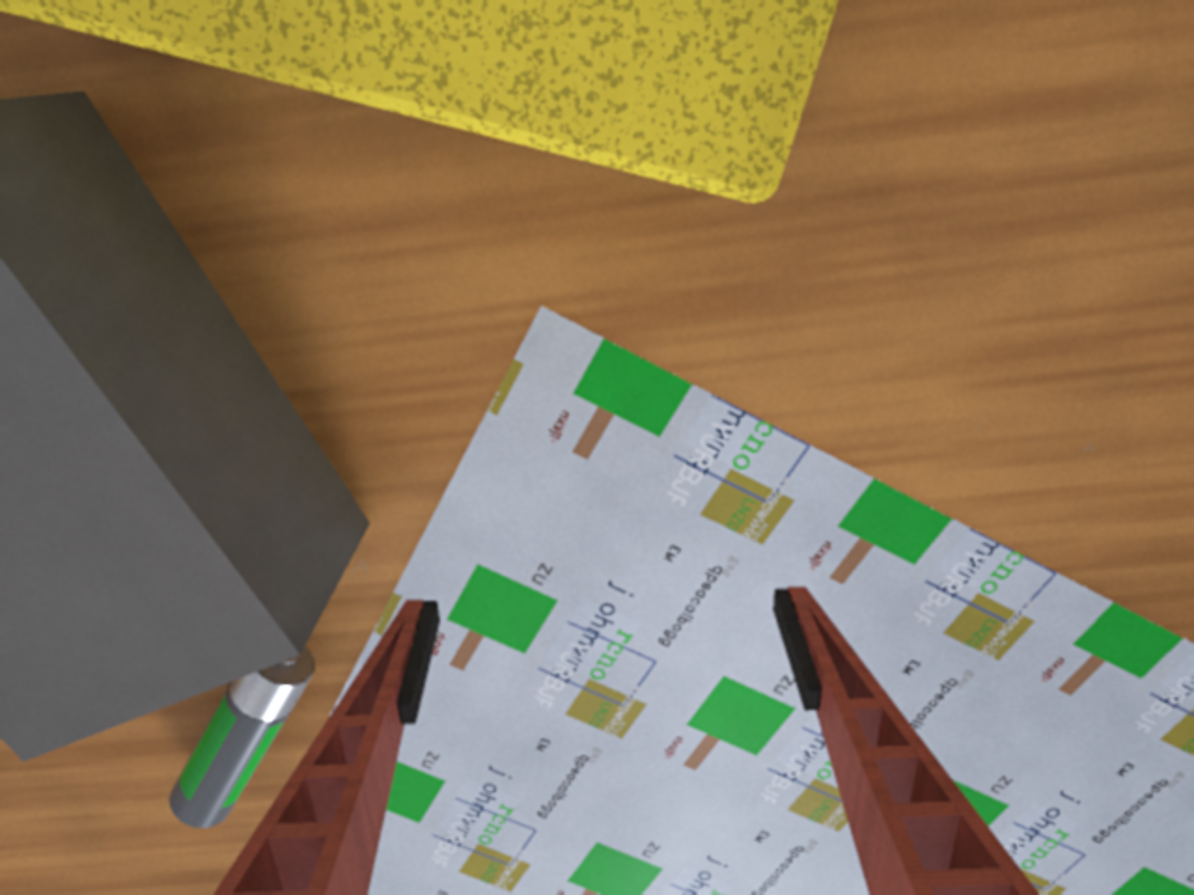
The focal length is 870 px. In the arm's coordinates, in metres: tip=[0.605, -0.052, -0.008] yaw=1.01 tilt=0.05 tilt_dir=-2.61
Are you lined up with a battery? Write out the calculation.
Battery: pixel (237, 741)
Where the gripper would land: (610, 499)
Gap right in the picture: about -0.080 m
Gap up in the picture: about -0.050 m
Picture right, in the arm's axes = (cos(yaw), sin(yaw)) = (cos(1.01), sin(1.01)) = (0.532, 0.847)
Picture up, in the arm's axes = (-sin(yaw), cos(yaw)) = (-0.847, 0.532)
Move = gap right * picture right + gap up * picture up = -0.080 * (0.532, 0.847) + (-0.050) * (-0.847, 0.532) = (0.000, -0.094) m
New position = tip + move = (0.605, -0.052) + (0.000, -0.094) = (0.605, -0.146) m
Distance to move = sqrt(0.000^2 + (-0.094)^2) = 0.094 m
Lined up (within 0.02 m)? 0.094 >= 0.02, so no
